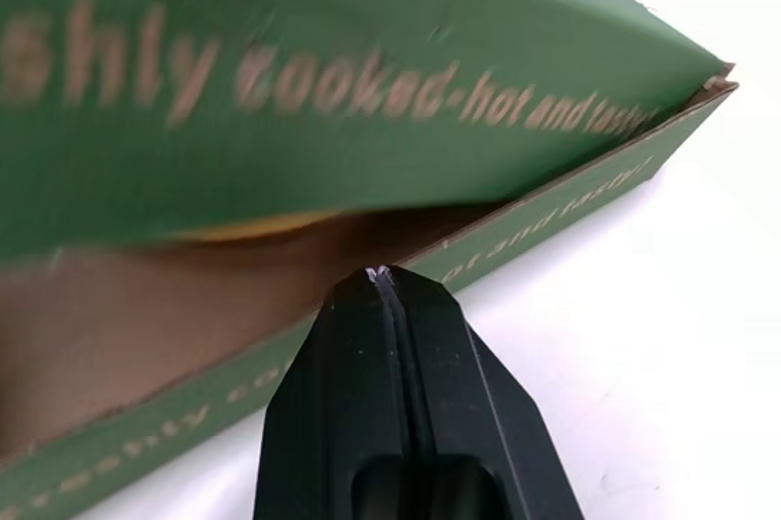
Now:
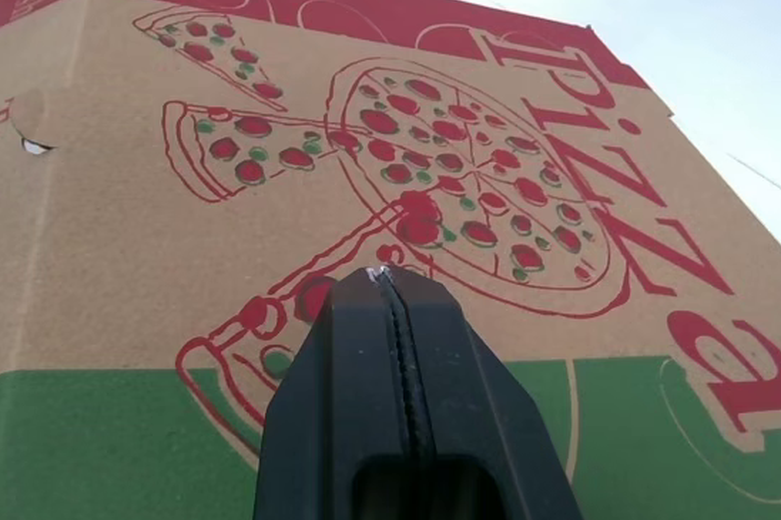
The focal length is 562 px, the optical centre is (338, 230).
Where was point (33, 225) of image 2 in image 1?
out of view
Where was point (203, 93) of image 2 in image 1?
out of view
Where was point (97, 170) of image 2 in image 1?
out of view
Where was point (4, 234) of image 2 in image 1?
out of view
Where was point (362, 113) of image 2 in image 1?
out of view
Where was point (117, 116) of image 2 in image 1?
out of view
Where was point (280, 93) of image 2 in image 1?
out of view
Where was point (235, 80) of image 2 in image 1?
out of view
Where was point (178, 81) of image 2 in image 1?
out of view
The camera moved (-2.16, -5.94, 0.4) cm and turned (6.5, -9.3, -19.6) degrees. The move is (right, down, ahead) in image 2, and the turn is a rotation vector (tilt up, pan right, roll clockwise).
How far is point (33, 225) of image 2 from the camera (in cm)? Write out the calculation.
Match in image 1: out of view, so can't triangulate
Depth ≈ 10.2 cm
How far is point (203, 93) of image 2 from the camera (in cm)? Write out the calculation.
Match in image 1: out of view, so can't triangulate
Depth ≈ 13.9 cm
